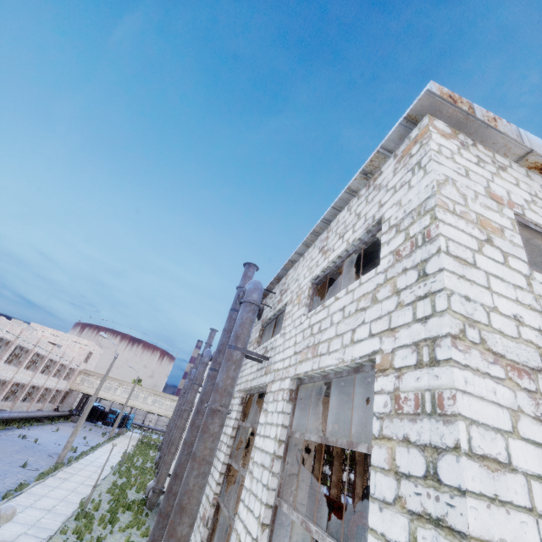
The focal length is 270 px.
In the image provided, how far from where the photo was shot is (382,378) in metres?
3.26

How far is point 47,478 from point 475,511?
25534 millimetres

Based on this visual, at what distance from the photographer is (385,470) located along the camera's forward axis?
2719 mm

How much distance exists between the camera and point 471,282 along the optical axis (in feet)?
10.1

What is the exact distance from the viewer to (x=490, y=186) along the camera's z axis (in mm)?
4254

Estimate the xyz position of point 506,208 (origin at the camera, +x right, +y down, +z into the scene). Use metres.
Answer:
(3.58, -0.94, 4.11)

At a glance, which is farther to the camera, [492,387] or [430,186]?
[430,186]

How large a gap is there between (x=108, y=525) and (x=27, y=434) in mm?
22669

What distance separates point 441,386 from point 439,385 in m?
0.03

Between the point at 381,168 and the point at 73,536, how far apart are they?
62.4 ft

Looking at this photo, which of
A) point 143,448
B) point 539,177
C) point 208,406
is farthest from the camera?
point 143,448

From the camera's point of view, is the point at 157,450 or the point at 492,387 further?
the point at 157,450

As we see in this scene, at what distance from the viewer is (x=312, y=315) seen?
242 inches

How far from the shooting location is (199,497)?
20.7ft

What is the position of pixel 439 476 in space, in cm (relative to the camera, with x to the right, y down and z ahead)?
(137, 167, 220)

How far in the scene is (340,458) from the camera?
3162 centimetres

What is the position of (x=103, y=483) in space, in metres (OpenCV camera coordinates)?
(-12.49, 15.84, 20.23)

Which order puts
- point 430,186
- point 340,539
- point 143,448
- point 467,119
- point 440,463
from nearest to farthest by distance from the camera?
point 440,463, point 430,186, point 467,119, point 340,539, point 143,448

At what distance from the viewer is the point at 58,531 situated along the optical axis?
1216 centimetres

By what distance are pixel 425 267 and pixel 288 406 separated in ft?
13.3

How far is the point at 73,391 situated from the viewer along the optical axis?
49.5 meters

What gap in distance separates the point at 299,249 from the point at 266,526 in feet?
21.7

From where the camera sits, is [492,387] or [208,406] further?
[208,406]
